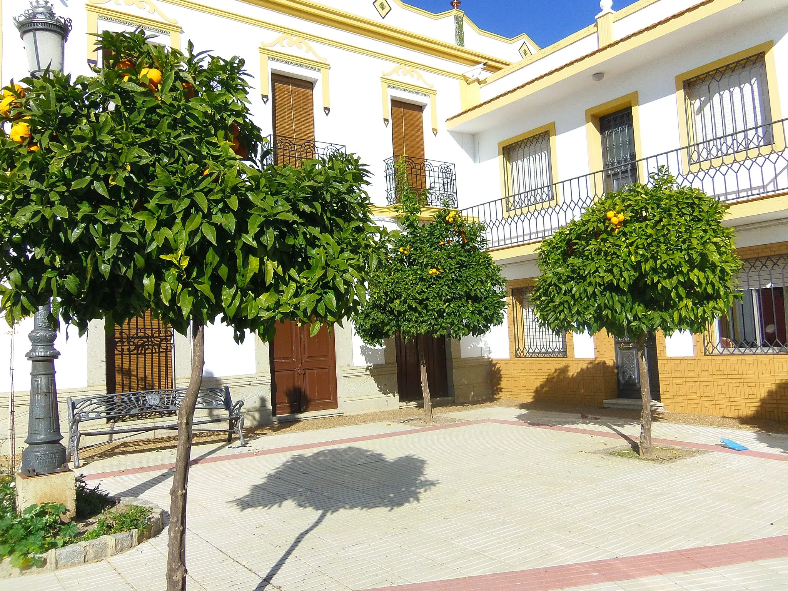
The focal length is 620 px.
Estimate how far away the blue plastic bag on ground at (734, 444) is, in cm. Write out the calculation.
Edges: (720, 438), (747, 450)
Physical size ~ 36.6 cm
Size in pixels = sqrt((747 - 720)**2 + (450 - 438)**2) = 30 px
Distance from the camera = focal length * physical size / size in pixels = 620 * 36.6 / 30 = 756.4 cm
